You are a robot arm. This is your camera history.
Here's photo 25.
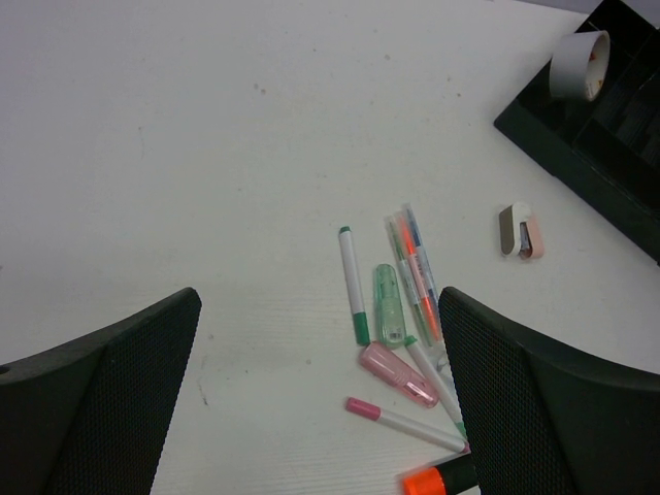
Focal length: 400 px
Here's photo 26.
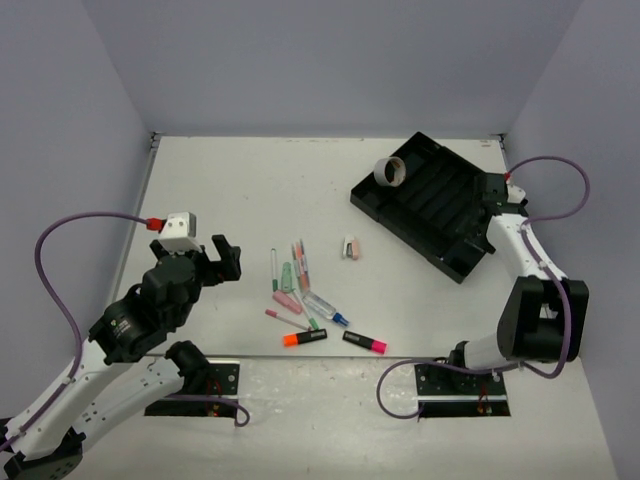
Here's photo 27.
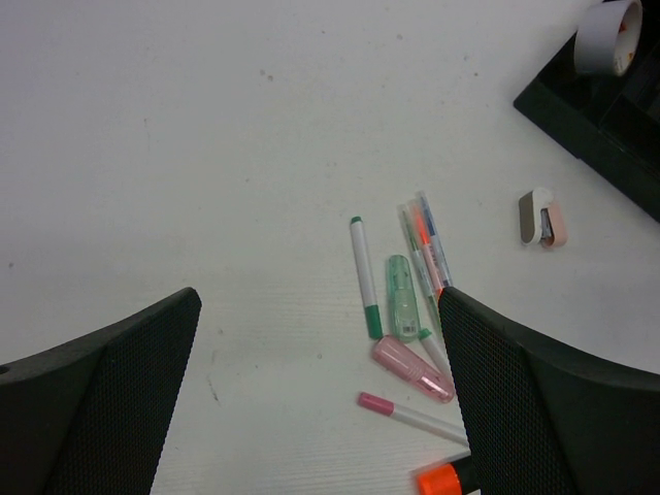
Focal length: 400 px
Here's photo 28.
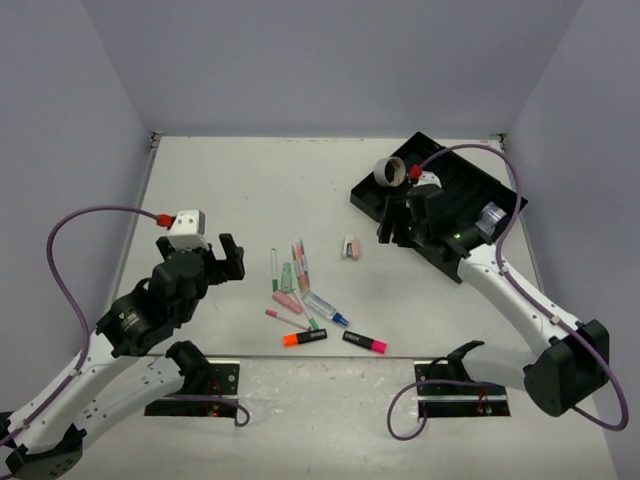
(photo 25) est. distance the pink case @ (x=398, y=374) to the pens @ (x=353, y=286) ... 4 inches.
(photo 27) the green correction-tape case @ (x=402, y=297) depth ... 15 inches.
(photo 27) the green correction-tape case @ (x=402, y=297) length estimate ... 3 inches.
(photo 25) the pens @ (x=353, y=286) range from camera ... 16 inches.
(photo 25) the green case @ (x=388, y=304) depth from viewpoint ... 16 inches.
